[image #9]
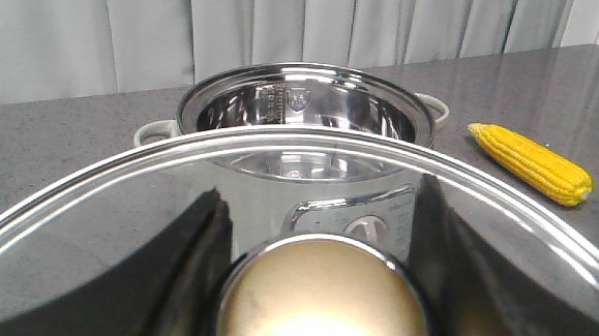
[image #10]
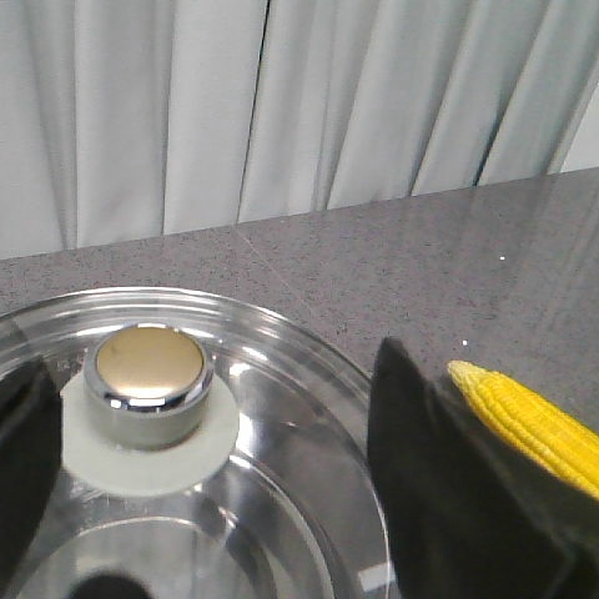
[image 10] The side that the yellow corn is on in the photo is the right.
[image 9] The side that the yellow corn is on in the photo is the right.
